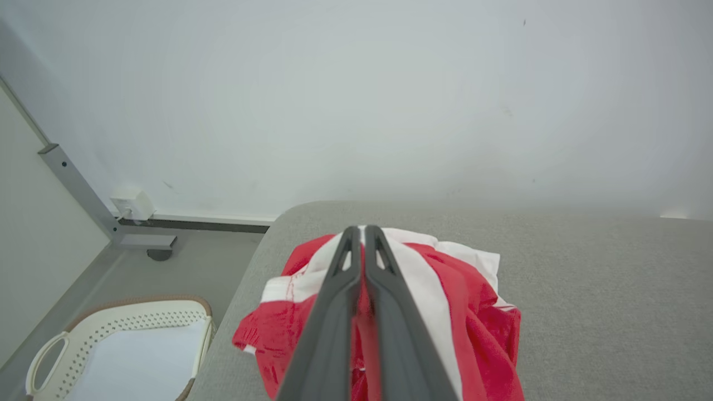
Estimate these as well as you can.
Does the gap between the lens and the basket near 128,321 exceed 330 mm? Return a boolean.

true

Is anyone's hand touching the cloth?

No, only the gripper is near the cloth.

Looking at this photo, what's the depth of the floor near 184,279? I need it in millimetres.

724 mm

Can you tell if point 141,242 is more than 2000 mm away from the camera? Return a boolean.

false

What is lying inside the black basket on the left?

The basket is white, with something flat and white inside.

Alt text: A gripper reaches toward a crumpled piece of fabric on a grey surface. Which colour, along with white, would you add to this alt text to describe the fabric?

Red

